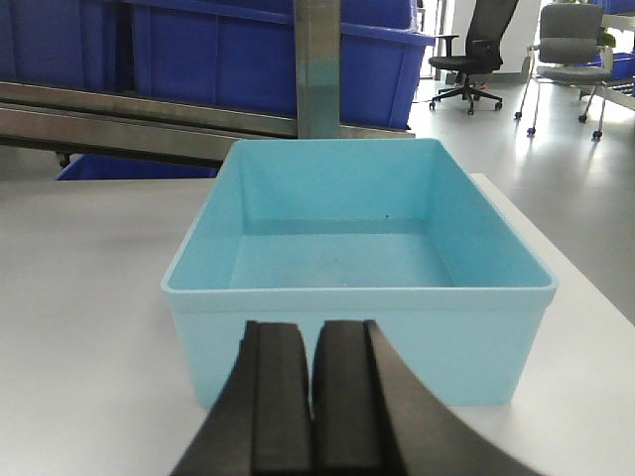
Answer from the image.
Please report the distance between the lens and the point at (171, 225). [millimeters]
approximately 590 millimeters
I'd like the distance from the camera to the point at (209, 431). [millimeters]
approximately 75 millimeters
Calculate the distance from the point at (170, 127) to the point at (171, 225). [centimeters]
approximately 21.5 centimeters
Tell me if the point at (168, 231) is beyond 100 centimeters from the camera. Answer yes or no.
no
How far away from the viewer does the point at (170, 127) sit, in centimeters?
approximately 74.1 centimeters
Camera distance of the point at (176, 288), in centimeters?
approximately 31.4 centimeters
